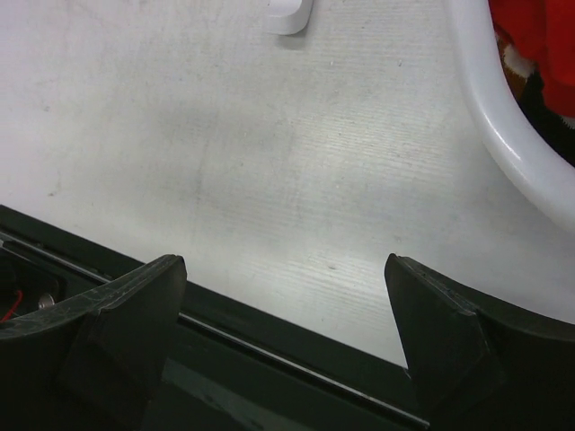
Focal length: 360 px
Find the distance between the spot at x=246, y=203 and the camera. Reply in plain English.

About 31.5 centimetres from the camera.

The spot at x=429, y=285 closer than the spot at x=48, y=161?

Yes.

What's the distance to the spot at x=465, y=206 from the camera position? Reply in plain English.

24.1 centimetres or so.

